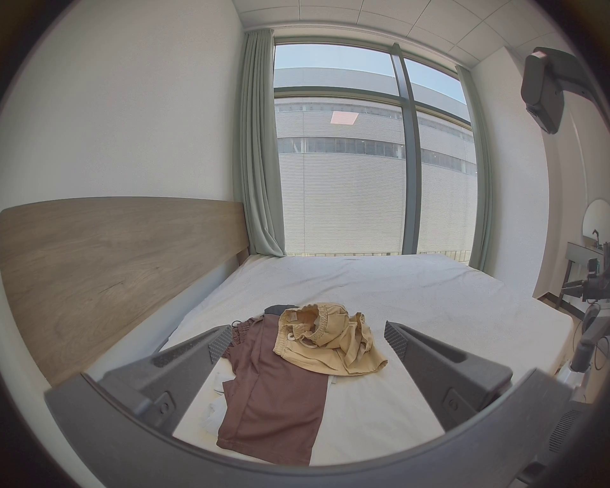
Could you tell me how far apart the spot at <274, 199> and the spot at <343, 273> really are? Measure in metres. Close to 0.81 meters.
Could you tell me how far apart the spot at <436, 151> and the spot at <320, 334> really are? Measure in metres. Close to 2.06 meters.
Could you tell me how far apart the spot at <393, 184> and the spot at <273, 186> really are? Measure in metres. Close to 1.18 meters.
